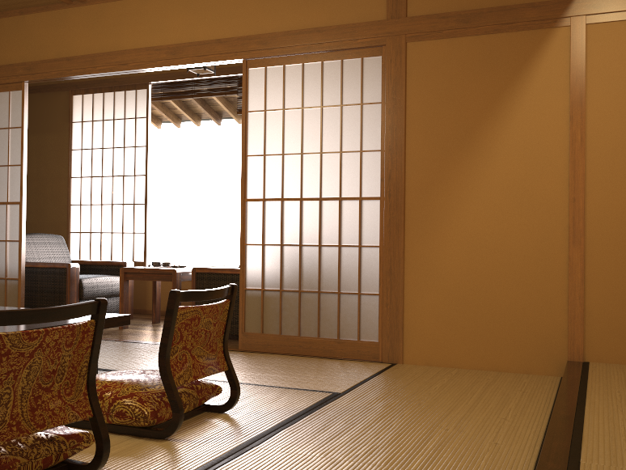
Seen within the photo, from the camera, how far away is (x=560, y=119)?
13.2 ft

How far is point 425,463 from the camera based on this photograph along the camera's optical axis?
2381 millimetres

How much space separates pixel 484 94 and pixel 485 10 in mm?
482

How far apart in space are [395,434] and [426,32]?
8.33 ft

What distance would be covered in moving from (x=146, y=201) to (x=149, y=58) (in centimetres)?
225

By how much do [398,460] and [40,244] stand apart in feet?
15.7

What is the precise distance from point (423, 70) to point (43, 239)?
3841 mm

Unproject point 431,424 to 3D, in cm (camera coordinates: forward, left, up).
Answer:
(290, -47, -76)

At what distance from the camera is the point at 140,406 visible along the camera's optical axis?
103 inches

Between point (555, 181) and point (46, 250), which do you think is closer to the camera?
point (555, 181)

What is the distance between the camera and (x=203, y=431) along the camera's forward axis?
8.91ft

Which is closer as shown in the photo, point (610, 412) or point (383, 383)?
point (610, 412)

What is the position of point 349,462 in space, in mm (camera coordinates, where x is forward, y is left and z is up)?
(2377, -121, -751)

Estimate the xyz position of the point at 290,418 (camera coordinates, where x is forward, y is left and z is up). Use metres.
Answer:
(2.94, 0.09, -0.75)

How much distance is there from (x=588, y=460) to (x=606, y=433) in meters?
0.37

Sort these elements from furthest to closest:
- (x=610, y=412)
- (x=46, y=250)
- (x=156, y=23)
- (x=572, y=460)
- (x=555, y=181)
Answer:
(x=46, y=250) > (x=156, y=23) > (x=555, y=181) > (x=610, y=412) > (x=572, y=460)

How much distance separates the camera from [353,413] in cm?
305

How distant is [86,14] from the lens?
524 centimetres

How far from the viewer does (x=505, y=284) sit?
4.12 m

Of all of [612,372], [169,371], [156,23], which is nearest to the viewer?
[169,371]

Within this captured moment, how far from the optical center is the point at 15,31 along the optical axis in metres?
5.49

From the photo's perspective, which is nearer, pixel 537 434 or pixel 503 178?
pixel 537 434

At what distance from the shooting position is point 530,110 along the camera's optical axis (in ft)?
13.4
